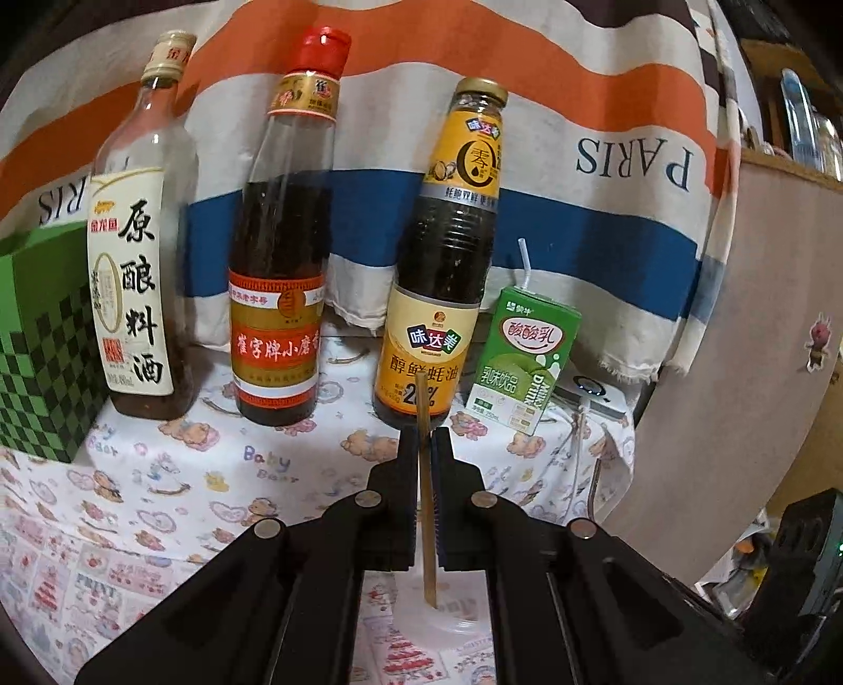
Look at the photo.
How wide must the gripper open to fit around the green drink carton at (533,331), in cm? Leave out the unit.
6.2
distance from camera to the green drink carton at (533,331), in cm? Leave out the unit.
23.2
